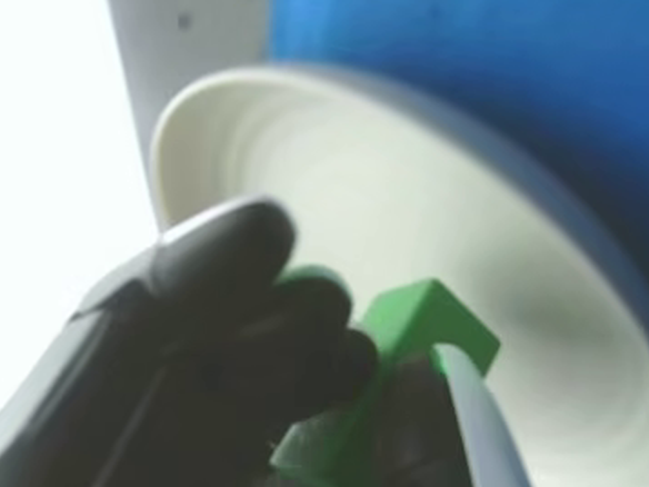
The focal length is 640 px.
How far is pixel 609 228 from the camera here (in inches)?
5.36

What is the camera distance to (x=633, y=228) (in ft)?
0.434

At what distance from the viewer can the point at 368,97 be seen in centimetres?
12.5

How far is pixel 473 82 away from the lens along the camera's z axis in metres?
0.138

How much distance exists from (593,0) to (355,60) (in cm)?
6.1

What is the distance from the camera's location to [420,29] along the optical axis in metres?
0.138

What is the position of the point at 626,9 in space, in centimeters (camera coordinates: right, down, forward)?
(4.8, -3.7, 10.7)

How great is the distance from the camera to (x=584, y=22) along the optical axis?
11.3cm

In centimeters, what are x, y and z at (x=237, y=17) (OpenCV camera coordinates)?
(-2.3, -6.0, 17.9)

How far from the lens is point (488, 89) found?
5.36 inches

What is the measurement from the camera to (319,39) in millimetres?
162

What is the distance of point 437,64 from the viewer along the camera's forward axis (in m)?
0.141

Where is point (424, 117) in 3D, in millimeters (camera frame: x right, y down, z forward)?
(18, -23, 121)
